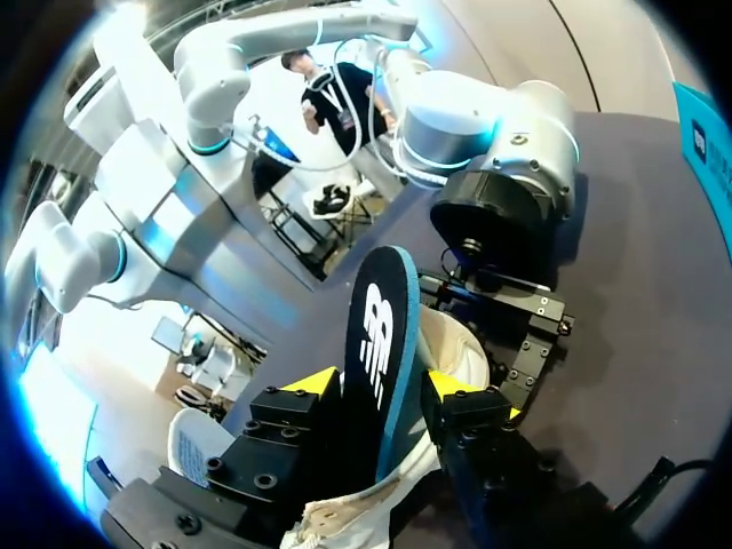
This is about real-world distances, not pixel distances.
- the spot at (310,237) to the spot at (252,328) dist: 2.168 m
- the spot at (225,366) camera distance: 1.697 m
- straight-line distance the spot at (474,192) to the spot at (225,366): 2.265 m
- foreground pick, the spot at (396,230) vs the spot at (476,424): the spot at (476,424)
- front-most of the spot at (310,237), the spot at (474,192): the spot at (474,192)
